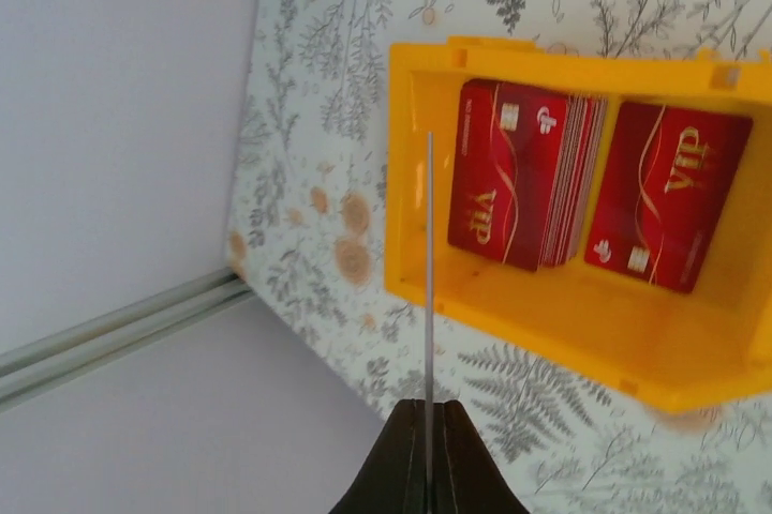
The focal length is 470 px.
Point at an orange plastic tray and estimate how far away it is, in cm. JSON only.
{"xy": [609, 343], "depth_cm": 19.4}
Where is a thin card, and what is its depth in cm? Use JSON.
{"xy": [502, 182], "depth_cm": 23.0}
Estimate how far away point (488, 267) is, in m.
0.248
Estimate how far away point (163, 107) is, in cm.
33.7
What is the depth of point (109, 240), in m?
0.370
